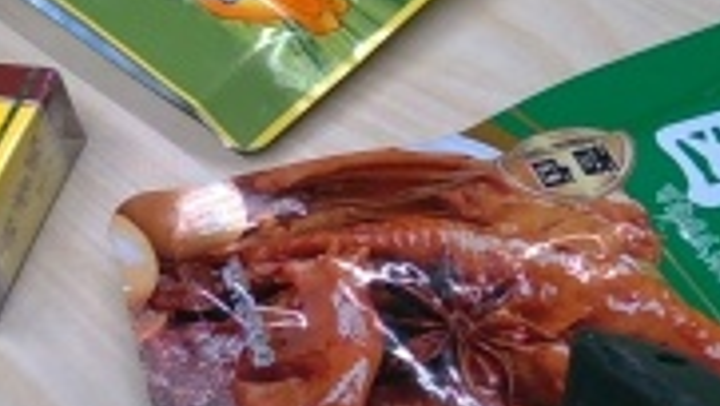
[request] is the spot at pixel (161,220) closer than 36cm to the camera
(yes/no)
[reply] Yes.
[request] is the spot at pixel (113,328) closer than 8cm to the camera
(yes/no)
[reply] No.
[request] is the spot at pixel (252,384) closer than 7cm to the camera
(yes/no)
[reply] No.
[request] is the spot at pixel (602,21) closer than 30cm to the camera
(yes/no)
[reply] Yes.
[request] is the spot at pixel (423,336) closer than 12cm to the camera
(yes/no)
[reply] No.
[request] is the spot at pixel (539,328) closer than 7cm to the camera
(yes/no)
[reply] No.
